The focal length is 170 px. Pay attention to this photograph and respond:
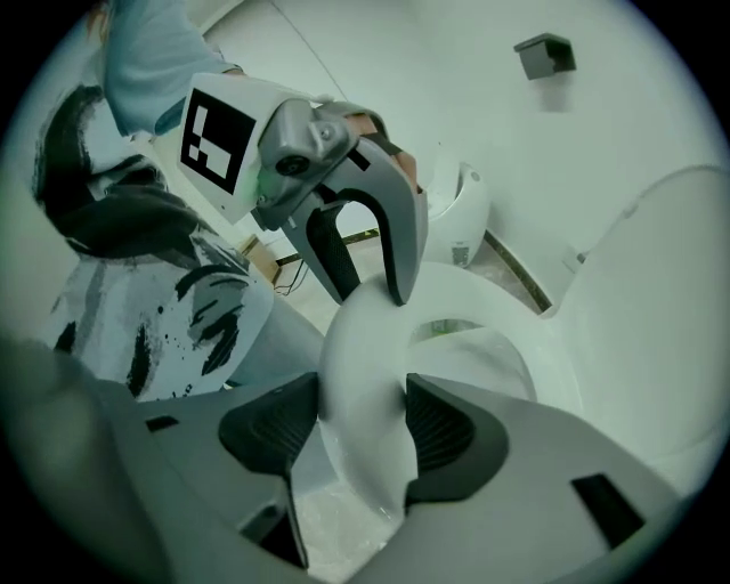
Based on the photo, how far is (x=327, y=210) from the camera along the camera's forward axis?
0.12 meters

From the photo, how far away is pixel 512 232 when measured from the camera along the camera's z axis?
31.30 inches

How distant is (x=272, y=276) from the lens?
1662 mm

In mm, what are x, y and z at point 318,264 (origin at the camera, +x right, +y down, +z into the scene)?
(-38, -21, 138)

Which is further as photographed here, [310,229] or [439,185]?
[439,185]

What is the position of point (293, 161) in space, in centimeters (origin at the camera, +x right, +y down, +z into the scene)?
(-3.6, -6.6, 7.3)

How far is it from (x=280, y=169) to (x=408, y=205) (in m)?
0.07

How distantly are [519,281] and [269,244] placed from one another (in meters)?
2.15

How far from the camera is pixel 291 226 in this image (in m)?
0.12

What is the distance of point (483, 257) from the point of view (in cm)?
103.4

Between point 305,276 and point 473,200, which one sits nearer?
point 473,200

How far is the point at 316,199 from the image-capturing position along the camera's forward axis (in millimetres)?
105

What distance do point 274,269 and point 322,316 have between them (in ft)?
3.09

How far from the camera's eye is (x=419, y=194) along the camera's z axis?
94 millimetres

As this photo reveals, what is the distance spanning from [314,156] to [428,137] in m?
1.32

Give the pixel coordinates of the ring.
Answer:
(363, 388)

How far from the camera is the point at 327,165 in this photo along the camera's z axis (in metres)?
0.08

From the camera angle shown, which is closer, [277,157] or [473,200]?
[277,157]
